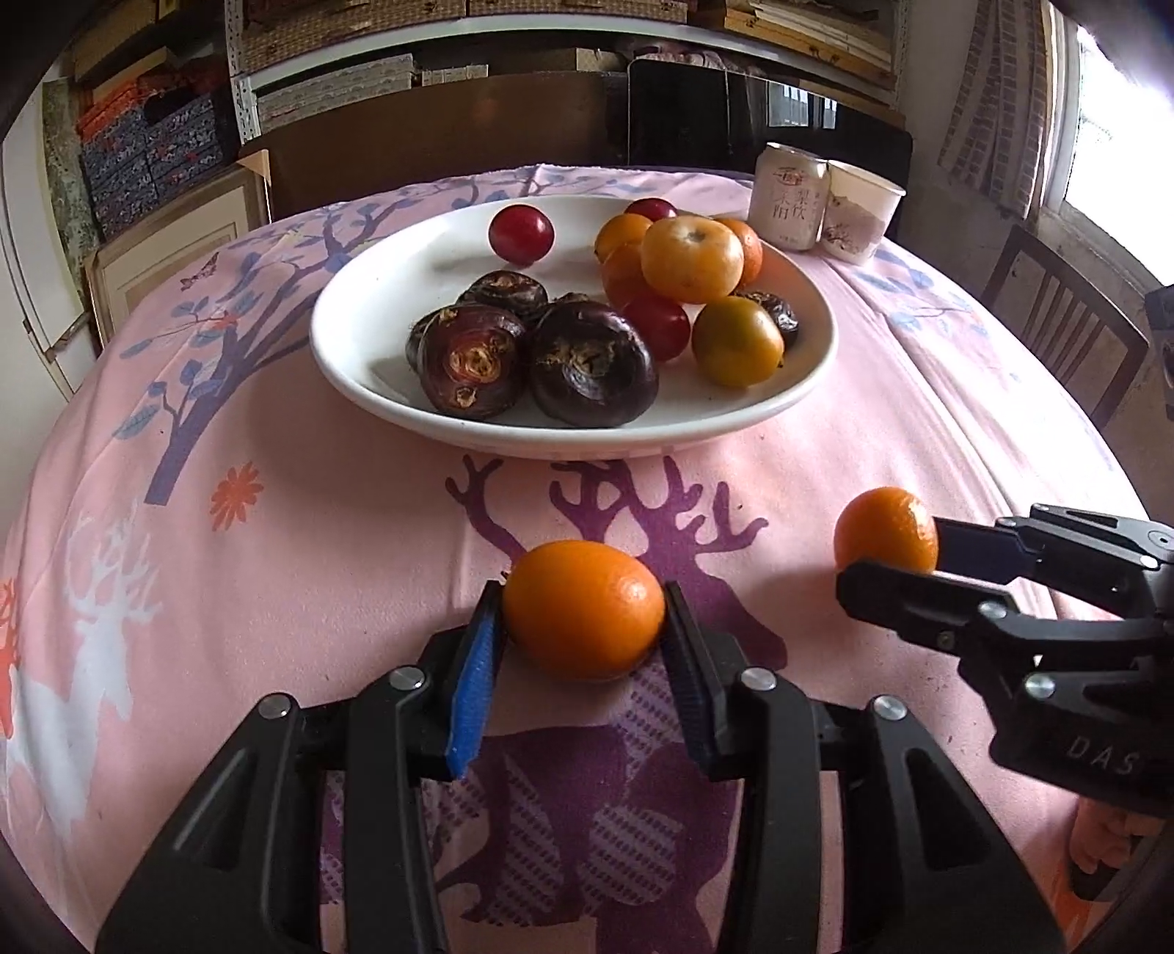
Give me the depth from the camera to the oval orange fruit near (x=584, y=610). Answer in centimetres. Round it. 10cm or so.
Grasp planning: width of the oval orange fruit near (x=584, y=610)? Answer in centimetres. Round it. That'd be about 4cm.
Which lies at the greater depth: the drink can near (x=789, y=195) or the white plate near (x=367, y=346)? The drink can is more distant.
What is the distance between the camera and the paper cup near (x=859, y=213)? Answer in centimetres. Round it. Estimated at 27cm.
